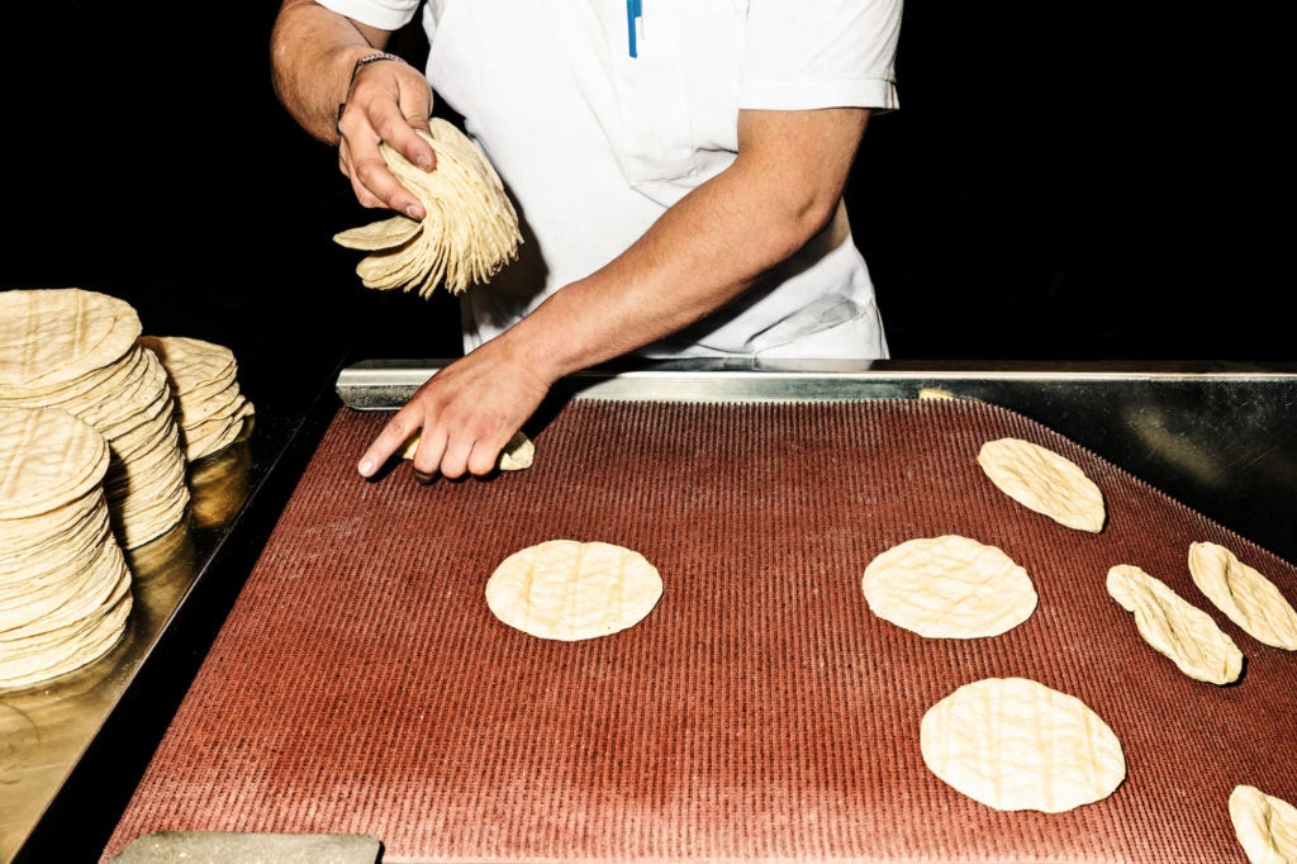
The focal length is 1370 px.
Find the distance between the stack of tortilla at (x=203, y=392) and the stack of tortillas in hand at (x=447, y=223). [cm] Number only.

31.4

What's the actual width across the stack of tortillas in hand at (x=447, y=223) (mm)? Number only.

147

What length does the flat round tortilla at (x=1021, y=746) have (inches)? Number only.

6.0

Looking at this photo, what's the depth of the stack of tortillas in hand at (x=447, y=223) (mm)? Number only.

1150

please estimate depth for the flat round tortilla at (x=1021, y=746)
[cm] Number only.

100.1

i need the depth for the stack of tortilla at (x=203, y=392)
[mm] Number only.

1283

